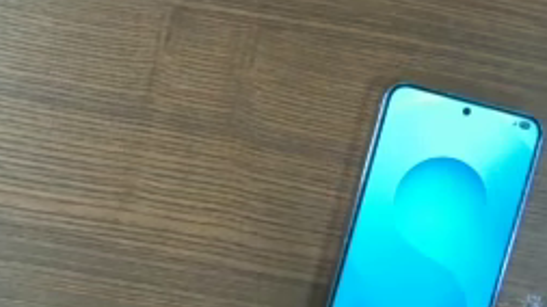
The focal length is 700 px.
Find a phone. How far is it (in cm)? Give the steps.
Pixel: (455, 148)
Endpoints: (346, 242), (498, 283)
Size in the image = √((498 − 346)² + (283 − 242)²) = 157 px
Physical size ≈ 6.9 cm
Distance from the camera = focal length × physical size ÷ size in the image = 700 × 6.9 ÷ 157 = 30.8 cm
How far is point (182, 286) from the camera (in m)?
0.303
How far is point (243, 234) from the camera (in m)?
0.303
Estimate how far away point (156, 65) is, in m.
0.296
